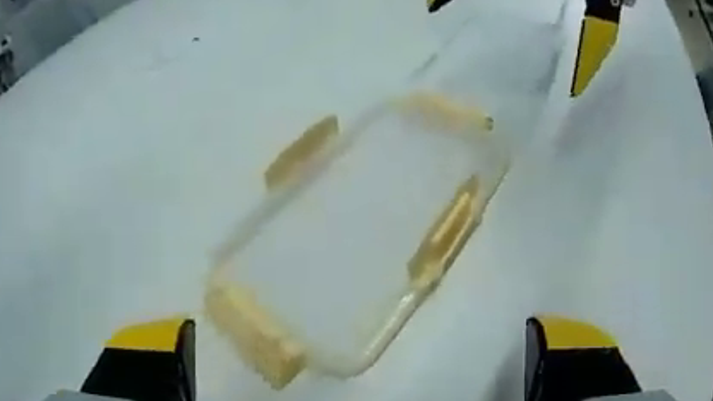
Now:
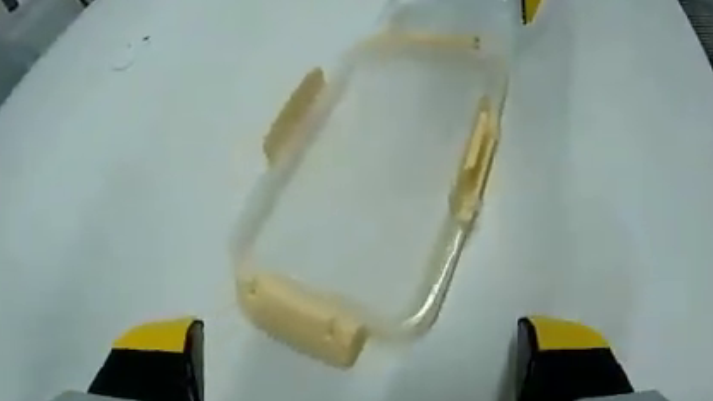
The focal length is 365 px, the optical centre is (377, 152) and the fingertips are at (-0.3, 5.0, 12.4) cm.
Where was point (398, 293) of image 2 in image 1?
[342, 334]
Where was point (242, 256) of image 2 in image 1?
[219, 265]
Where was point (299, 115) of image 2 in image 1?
[304, 155]
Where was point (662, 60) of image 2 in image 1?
[671, 172]
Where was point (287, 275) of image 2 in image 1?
[253, 291]
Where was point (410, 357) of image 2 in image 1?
[338, 393]
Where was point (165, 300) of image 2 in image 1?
[143, 286]
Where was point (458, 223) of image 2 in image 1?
[413, 288]
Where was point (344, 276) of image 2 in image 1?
[301, 307]
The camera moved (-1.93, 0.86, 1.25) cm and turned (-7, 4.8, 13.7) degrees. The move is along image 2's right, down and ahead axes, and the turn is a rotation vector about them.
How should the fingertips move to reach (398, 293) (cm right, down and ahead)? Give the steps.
In image 1: (342, 334)
Lens distortion: noticeable, but triangulation still works here
With the camera's turn undone = (342, 334) rotated by (7, -4.8, -13.7) degrees = (351, 289)
Parallax in x = 351 - 398 = -47 px
Pixels from centre = 351 - 377 = -26 px
Depth = (focal length * move right - pixels from centre * move ahead) / parallax = (365 * (-1.93) - (-26) * 1.25) / (-47) = (-704.45 - (-32.5)) / (-47) = -671.95 / (-47) = 14.3 cm
Right of the camera ≈ 0.9 cm
Down from the camera ≈ 5.9 cm
From the fingertips = (right, down, depth) - fingertips = (0.9, 5.9, 14.3) - (-0.3, 5.0, 12.4) = (1.2, 0.9, 1.9) cm
Between the fingers? no
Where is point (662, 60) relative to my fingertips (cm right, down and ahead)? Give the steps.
In image 1: (671, 172)
Lens distortion: too large to triangulate
Estimated depth ≈ 19.1 cm
Right of the camera ≈ 20.0 cm
Down from the camera ≈ -6.4 cm
From the fingertips = (right, down, depth) - fingertips = (20.0, -6.4, 19.1) - (-0.3, 5.0, 12.4) = (20.3, -11.4, 6.7) cm
Between the fingers? no
